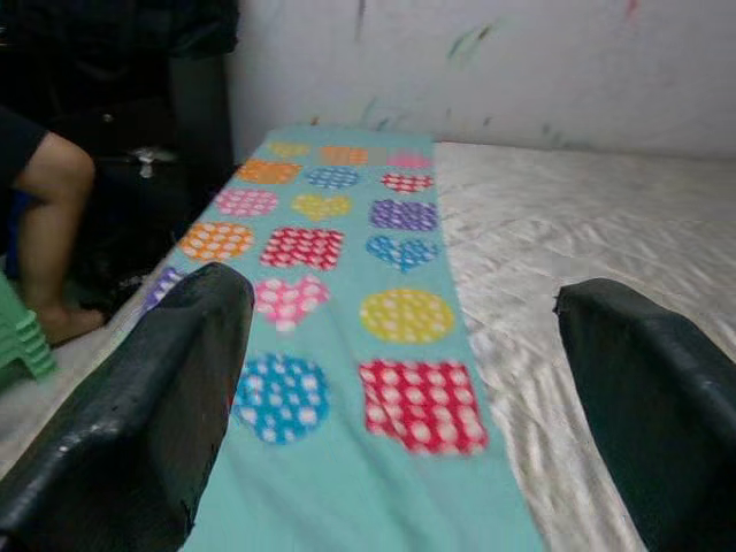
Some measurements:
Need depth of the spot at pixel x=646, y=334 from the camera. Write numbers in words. seven centimetres
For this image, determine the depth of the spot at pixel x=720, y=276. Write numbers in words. seventy-nine centimetres
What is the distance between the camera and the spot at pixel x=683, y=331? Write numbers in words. seven centimetres
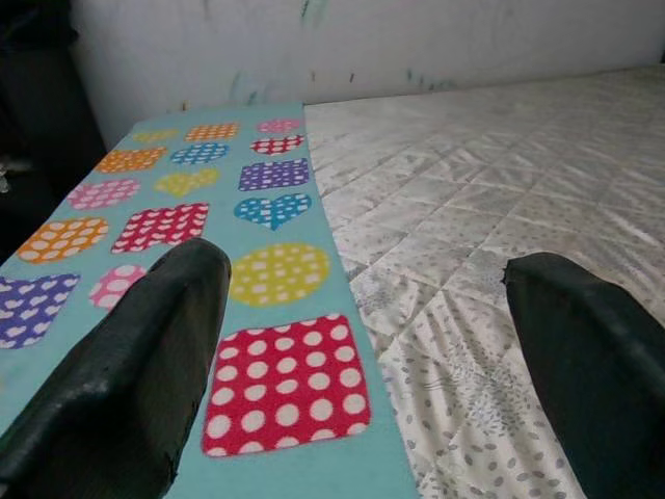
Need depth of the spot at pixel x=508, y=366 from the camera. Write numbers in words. thirty-seven centimetres
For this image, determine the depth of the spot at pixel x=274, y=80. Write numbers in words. one hundred twenty-seven centimetres
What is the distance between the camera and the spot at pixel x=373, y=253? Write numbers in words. fifty-five centimetres
